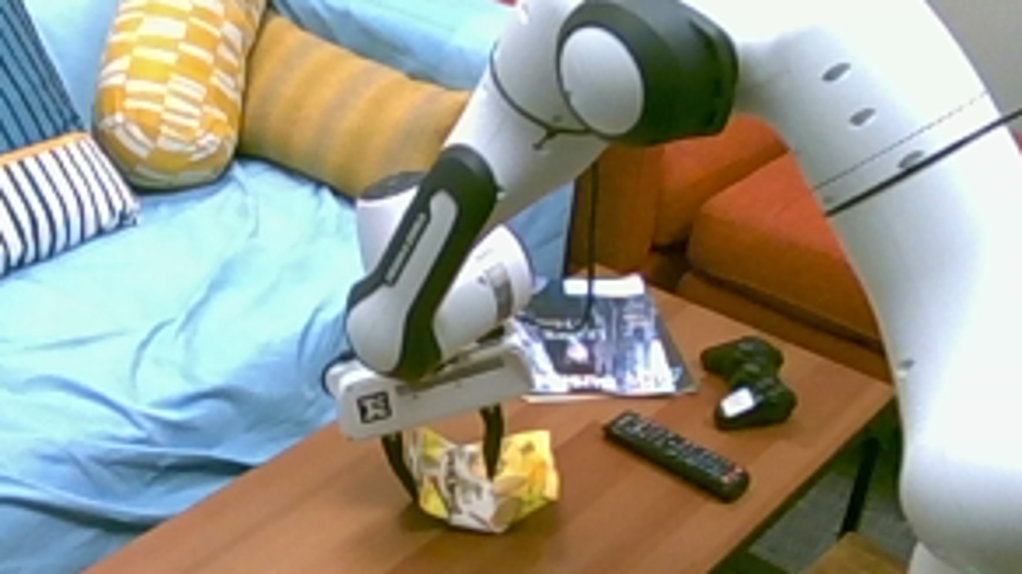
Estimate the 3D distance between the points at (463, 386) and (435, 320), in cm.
24.0
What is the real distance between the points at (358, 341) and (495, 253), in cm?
14.2
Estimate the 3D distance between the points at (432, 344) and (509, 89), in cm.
23.4
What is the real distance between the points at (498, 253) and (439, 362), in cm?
11.4
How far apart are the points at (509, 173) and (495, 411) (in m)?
0.406
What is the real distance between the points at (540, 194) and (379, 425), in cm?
38.4
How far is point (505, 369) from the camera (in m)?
1.363
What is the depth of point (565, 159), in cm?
102.3
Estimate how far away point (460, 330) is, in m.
1.178
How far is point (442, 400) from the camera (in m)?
1.369
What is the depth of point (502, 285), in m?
1.201
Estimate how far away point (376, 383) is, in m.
1.345
